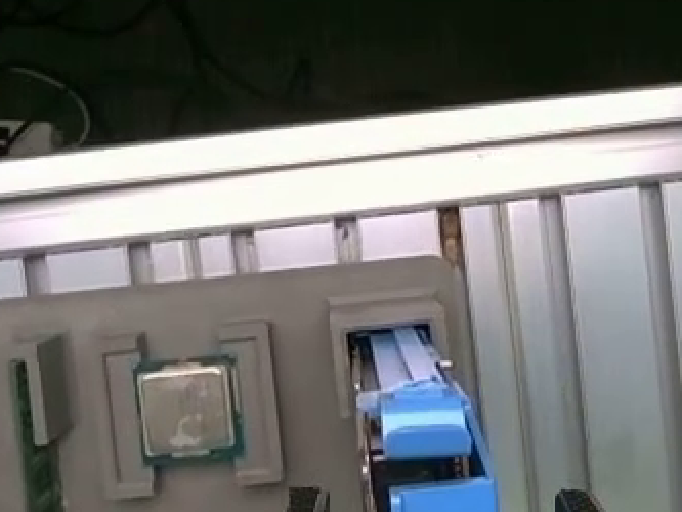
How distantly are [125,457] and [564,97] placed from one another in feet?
0.69

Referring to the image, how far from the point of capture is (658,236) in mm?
310

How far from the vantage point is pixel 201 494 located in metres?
0.31

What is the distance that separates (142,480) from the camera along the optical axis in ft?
0.99

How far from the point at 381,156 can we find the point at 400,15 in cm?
85.8

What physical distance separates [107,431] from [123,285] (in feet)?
0.17

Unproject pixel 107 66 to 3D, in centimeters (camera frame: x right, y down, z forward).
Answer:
(-32.3, -26.4, 113.4)

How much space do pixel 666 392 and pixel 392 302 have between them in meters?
0.12

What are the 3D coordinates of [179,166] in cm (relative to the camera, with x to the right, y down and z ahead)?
(-6.1, -3.4, 31.1)

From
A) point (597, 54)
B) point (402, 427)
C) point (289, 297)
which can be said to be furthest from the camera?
point (597, 54)

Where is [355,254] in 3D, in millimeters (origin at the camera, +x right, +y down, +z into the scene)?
(6, -1, 312)

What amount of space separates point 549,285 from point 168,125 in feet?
2.96

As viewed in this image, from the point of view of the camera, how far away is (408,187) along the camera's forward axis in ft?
1.02

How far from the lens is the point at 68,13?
1133mm

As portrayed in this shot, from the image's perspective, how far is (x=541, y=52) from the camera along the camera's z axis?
1.11m

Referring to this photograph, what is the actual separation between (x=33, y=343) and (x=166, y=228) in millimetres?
62

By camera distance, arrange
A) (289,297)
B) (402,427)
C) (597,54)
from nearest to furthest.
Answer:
1. (402,427)
2. (289,297)
3. (597,54)

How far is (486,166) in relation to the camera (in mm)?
310

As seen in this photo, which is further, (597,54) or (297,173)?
(597,54)

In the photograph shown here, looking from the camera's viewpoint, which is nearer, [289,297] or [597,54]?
[289,297]

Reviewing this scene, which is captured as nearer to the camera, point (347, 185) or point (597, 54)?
point (347, 185)

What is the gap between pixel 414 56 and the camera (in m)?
1.12

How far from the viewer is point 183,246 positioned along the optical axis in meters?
0.31
